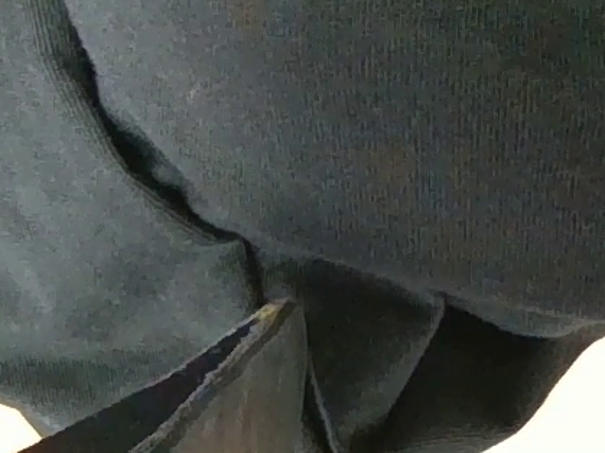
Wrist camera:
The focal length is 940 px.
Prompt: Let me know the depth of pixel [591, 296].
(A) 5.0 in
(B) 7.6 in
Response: A

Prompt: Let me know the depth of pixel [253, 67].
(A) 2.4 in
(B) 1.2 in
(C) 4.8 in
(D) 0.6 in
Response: C

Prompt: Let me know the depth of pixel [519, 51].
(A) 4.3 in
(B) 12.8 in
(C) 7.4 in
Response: A

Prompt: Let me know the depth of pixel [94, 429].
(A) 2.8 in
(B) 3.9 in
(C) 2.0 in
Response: B

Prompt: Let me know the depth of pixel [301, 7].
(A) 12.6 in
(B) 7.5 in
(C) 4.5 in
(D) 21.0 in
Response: C

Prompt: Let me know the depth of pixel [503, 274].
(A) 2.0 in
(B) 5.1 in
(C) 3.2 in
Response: B

